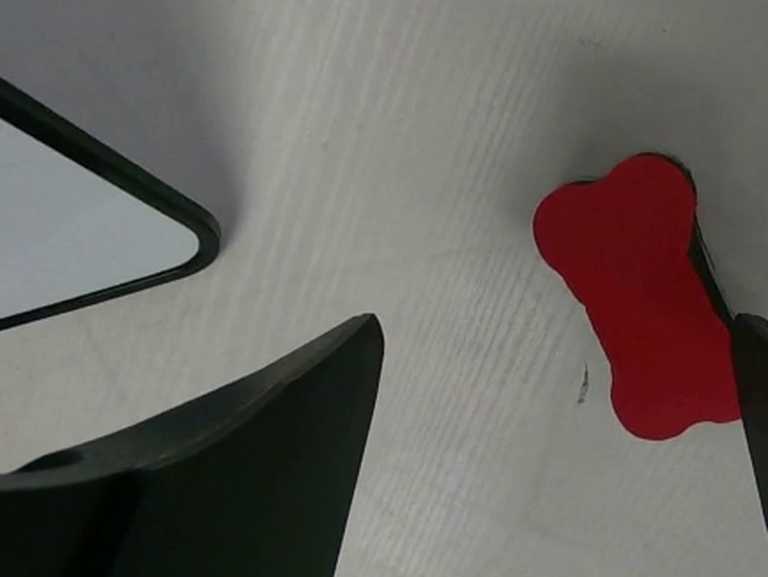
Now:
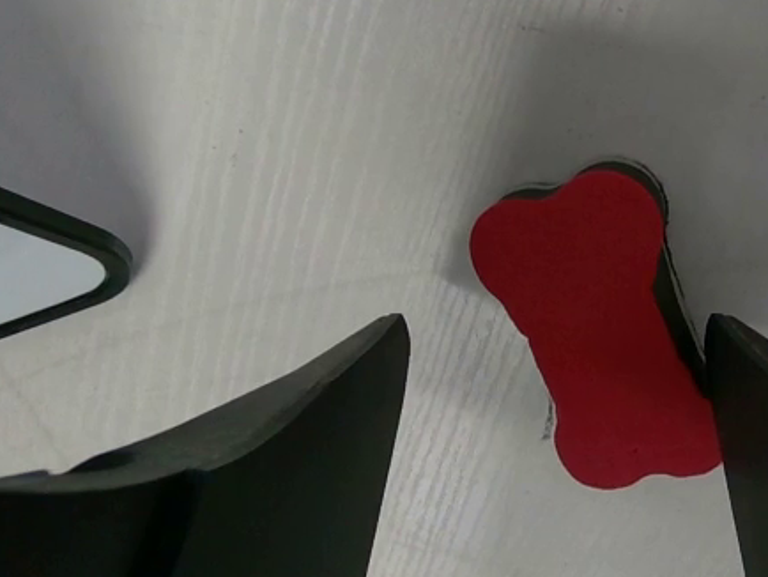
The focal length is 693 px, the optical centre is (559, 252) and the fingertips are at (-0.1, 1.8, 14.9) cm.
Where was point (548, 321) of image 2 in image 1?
[600, 289]
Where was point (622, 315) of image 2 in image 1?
[660, 279]
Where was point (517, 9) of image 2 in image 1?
[579, 27]
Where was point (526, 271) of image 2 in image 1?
[581, 240]
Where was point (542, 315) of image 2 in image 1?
[595, 284]
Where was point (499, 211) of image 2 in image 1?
[559, 194]
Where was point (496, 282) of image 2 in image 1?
[554, 255]
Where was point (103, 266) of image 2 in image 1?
[197, 238]
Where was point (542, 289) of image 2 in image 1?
[594, 256]
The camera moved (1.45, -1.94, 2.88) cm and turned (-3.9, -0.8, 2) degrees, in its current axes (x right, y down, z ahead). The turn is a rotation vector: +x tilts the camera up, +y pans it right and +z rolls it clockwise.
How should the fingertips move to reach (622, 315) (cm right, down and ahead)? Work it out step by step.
Match in image 1: (660, 279)
Lens distortion: small
Corrected for the turn = (660, 279) rotated by (3.9, 0.8, -2) degrees = (670, 228)
Disparity in y = 228 − 315 = -87 px
Pixels from centre = 228 − 252 = -24 px
Depth = (focal length × move down − pixels from centre × move ahead) / disparity = (693 × (-1.94) − (-24) × 2.88) / (-87) = (-1344.42 − (-69.12)) / (-87) = -1275.3 / (-87) = 14.7 cm
Right of the camera = (x − centre x) × depth / focal length = (622 − 559) × 14.7 / 693 = 1.3 cm
Down from the camera = (y − centre y) × depth / focal length = (315 − 252) × 14.7 / 693 = 1.3 cm
From the fingertips = (right, down, depth) − fingertips = (1.3, 1.3, 14.7) − (-0.1, 1.8, 14.9) = (1.4, -0.5, -0.2) cm
Would closing now pinch that exact spot? yes
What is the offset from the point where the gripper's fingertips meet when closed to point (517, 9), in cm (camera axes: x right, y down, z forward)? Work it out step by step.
Match in image 1: (579, 27)
Lens distortion: small
Corrected for the turn = (579, 27) rotated by (3.9, 0.8, -2) degrees = (580, -27)
Disparity in x = 580 − 517 = 63 px
Pixels from centre = 580 − 559 = 21 px
Depth = (focal length × move right − pixels from centre × move ahead) / disparity = (693 × 1.45 − 21 × 2.88) / 63 = (1004.85 − 60.48) / 63 = 944.37 / 63 = 15.0 cm
Right of the camera = (x − centre x) × depth / focal length = (517 − 559) × 15.0 / 693 = -0.9 cm
Down from the camera = (y − centre y) × depth / focal length = (9 − 252) × 15.0 / 693 = -5.3 cm
From the fingertips = (right, down, depth) − fingertips = (-0.9, -5.3, 15.0) − (-0.1, 1.8, 14.9) = (-0.8, -7.1, 0.1) cm
Would closing now pinch that exact spot? no
